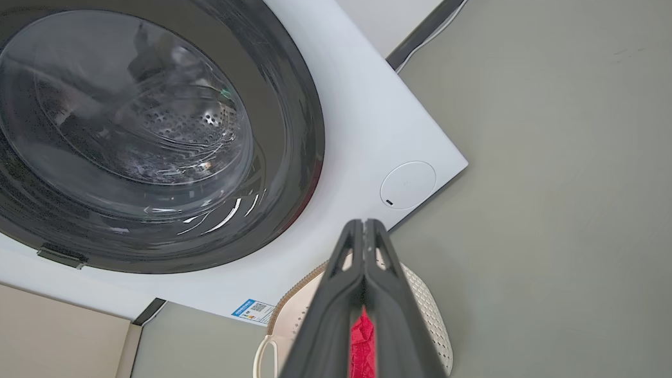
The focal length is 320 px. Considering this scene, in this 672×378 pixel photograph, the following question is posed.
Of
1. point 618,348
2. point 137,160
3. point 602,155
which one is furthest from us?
point 137,160

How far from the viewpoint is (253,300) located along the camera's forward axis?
67.3 cm

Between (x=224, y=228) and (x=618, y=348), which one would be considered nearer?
(x=618, y=348)

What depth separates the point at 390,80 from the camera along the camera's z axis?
422 mm

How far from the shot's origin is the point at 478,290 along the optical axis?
1.386 ft

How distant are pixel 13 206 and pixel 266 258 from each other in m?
0.357

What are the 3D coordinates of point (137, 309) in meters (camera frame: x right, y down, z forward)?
(-0.813, 0.497, 1.343)

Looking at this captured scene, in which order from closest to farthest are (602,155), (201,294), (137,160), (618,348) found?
(618,348) → (602,155) → (137,160) → (201,294)

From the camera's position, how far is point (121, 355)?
4.052ft

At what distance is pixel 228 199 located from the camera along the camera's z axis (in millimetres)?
487

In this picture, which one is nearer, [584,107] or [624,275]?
[624,275]

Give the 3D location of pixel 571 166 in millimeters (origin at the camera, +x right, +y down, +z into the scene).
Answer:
(315, -31, 407)

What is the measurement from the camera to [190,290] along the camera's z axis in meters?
0.626

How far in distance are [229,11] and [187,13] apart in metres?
0.039

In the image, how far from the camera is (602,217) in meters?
0.346

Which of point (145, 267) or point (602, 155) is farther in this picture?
point (145, 267)

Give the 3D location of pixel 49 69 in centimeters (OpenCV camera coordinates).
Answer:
(-31.6, -13.2, 37.2)

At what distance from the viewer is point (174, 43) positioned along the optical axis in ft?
1.202

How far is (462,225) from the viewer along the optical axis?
498 mm

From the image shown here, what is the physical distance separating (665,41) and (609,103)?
107 mm

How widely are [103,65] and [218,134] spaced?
14.4cm

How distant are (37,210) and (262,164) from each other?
32.3cm

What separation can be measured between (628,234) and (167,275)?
683mm
